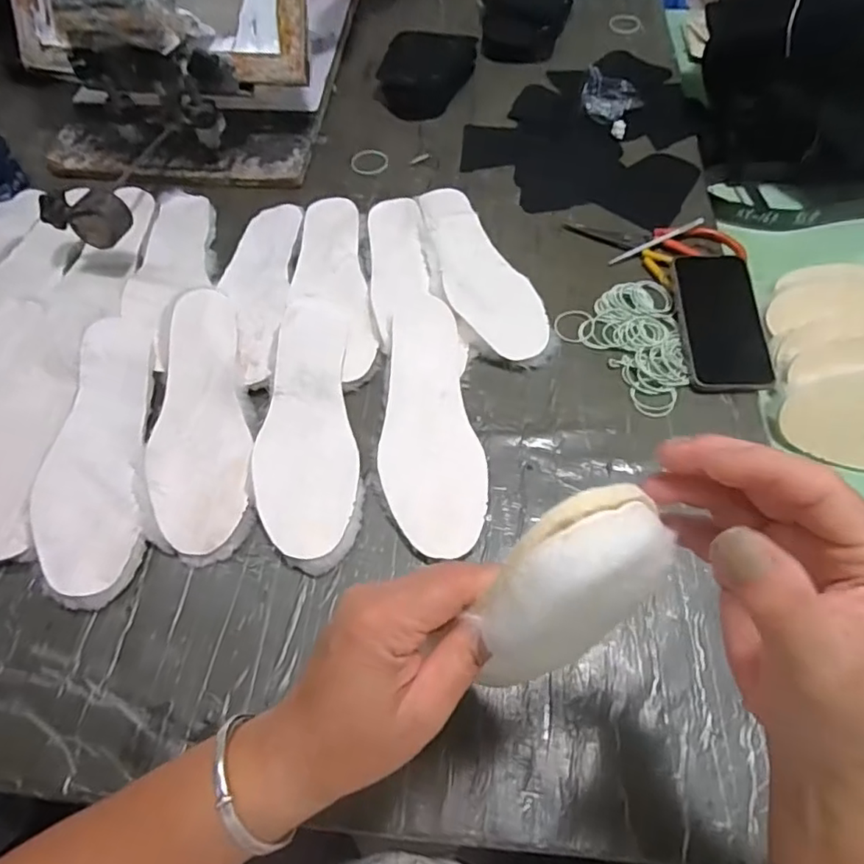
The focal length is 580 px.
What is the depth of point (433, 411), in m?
0.53
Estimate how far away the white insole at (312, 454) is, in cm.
53.0
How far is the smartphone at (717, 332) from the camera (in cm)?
57.5
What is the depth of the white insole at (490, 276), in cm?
63.5
